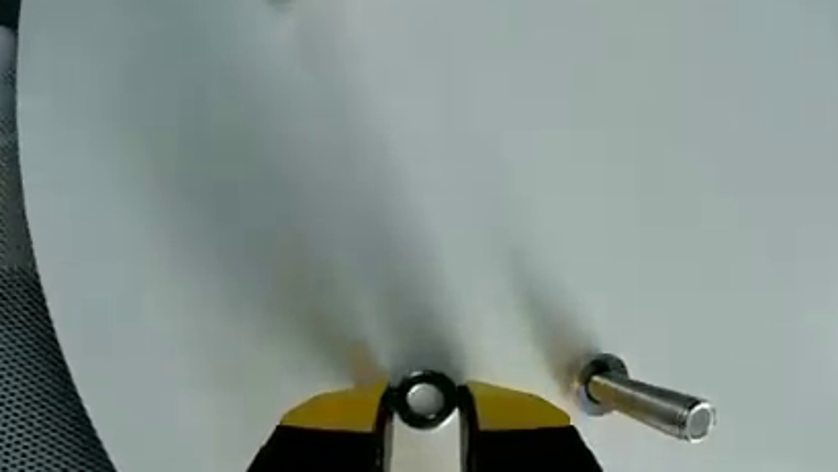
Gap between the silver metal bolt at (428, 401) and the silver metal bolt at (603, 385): 4.1 centimetres
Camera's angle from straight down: 8 deg
